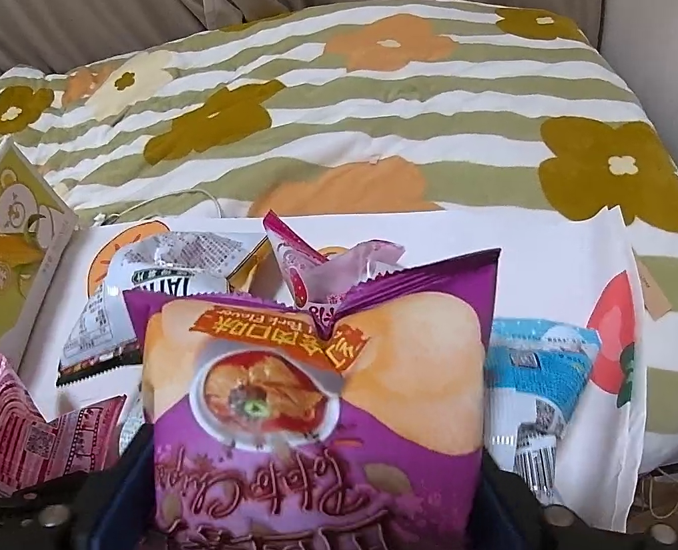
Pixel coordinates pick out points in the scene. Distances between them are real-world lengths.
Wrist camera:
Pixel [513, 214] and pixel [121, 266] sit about 44.9 cm from each other.
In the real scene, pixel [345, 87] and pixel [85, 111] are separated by 72.8 cm, point to point.
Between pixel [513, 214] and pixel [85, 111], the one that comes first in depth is pixel [513, 214].
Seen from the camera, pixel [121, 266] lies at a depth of 18.0 cm.
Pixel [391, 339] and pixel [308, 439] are 2.9 cm apart.
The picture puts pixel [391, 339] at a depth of 9.2 cm.
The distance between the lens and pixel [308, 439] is 8.0 cm.
